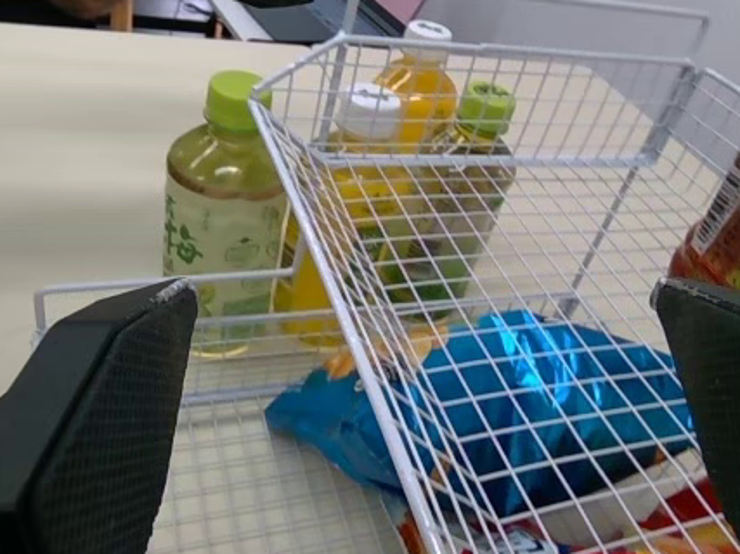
The lime cap at [486, 108]: how wide?
2.9 cm

